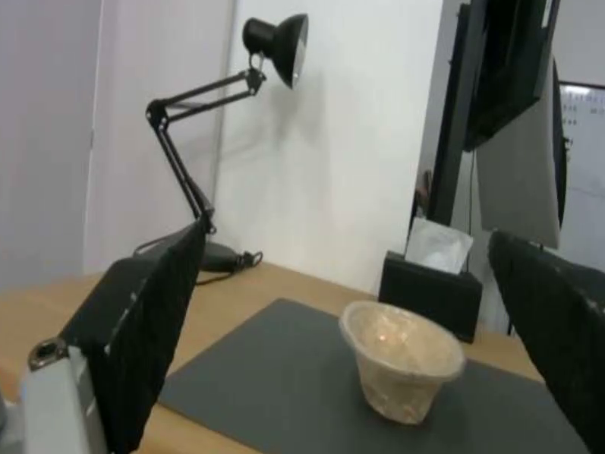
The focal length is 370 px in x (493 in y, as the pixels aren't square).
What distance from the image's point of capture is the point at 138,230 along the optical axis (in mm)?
1062

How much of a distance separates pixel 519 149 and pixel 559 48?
4.583ft

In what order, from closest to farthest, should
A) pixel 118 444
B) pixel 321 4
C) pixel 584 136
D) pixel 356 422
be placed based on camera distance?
pixel 118 444 → pixel 356 422 → pixel 321 4 → pixel 584 136

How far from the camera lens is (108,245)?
1089 millimetres

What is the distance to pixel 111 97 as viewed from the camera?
1067 mm

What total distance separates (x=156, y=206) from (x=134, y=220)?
0.078 metres

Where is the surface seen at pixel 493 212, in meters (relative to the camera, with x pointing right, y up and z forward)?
(1.027, 0.056, 1.946)

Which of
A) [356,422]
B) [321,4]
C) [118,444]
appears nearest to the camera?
[118,444]

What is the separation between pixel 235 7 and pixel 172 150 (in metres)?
0.351

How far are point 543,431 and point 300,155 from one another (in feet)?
2.229

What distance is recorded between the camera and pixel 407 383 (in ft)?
1.221

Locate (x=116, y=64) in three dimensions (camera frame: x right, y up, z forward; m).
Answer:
(-0.519, 0.339, 1.058)

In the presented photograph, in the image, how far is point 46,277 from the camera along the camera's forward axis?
3.302 ft

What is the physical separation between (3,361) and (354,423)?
37.8cm

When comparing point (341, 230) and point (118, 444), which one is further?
point (341, 230)

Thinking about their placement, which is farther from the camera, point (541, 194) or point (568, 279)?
point (541, 194)

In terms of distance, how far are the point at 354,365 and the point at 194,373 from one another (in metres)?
0.221

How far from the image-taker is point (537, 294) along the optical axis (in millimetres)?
100

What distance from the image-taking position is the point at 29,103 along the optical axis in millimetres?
904

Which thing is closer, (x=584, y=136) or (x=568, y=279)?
(x=568, y=279)

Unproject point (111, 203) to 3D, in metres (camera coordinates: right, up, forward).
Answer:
(-0.550, 0.051, 1.081)

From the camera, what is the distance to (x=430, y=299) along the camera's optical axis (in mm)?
726

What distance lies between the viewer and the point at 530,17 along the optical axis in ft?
2.561
